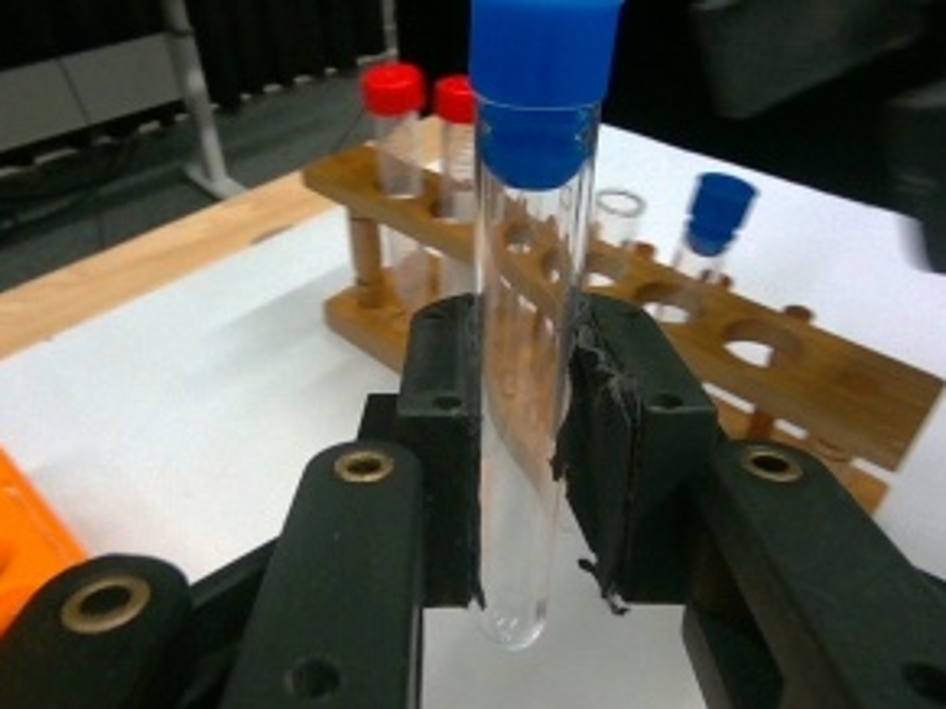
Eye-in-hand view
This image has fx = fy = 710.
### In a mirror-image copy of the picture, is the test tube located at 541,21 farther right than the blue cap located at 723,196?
yes

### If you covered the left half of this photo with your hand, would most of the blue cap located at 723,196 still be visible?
yes

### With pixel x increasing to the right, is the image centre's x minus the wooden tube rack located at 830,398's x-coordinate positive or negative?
negative

